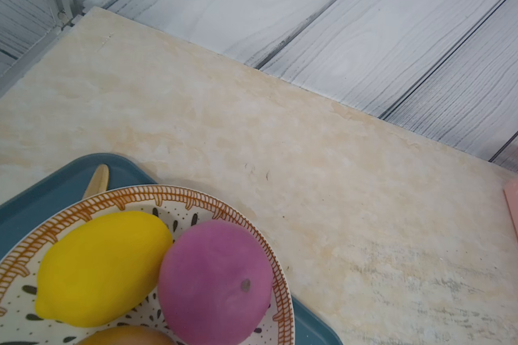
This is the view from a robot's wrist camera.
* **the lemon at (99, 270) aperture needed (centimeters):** 6.2
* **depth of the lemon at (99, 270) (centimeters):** 17.1
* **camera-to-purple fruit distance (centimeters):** 16.8
